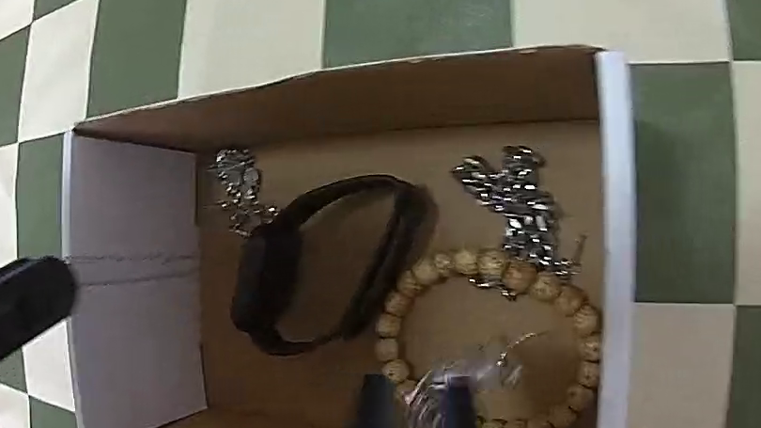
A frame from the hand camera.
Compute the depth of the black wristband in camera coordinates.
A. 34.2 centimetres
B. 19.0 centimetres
B

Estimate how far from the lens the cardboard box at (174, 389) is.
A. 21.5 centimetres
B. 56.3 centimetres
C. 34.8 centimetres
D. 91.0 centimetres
A

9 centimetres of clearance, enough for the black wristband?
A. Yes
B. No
A

